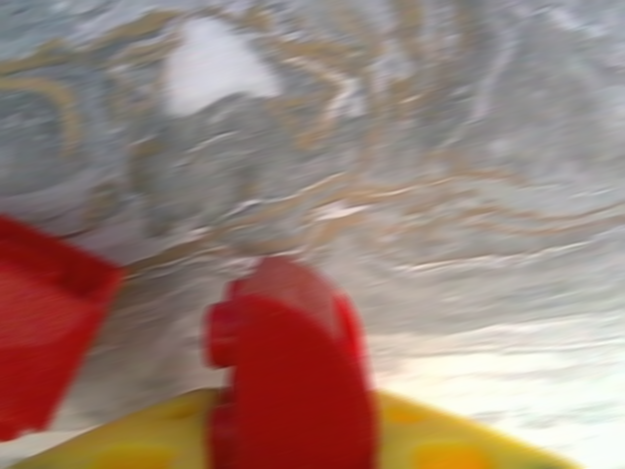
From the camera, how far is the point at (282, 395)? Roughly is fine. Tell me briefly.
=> The scene depth at the point at (282, 395) is 7 cm.
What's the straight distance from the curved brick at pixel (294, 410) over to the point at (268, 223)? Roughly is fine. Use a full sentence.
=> The real-world distance between the curved brick at pixel (294, 410) and the point at (268, 223) is approximately 4 cm.
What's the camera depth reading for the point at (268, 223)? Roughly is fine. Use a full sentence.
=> The range from the camera to the point at (268, 223) is 10 cm.
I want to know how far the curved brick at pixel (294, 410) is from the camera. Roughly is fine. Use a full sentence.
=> The camera sees the curved brick at pixel (294, 410) at a depth of 7 cm.
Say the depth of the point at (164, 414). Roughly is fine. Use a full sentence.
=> The point at (164, 414) has a depth from the camera of 8 cm.
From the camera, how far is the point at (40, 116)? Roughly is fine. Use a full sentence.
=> The range from the camera to the point at (40, 116) is 9 cm.
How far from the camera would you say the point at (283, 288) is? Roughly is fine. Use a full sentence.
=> The point at (283, 288) appears at a camera distance of 8 cm.
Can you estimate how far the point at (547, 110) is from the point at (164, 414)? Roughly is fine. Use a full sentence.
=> The 3D distance between the point at (164, 414) and the point at (547, 110) comes to 10 cm.
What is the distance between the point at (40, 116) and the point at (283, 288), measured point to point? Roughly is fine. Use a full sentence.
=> The point at (40, 116) and the point at (283, 288) are 6 cm apart.
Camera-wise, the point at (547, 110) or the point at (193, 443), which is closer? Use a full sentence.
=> Between the point at (547, 110) and the point at (193, 443), the one more in the foreground is the point at (193, 443).
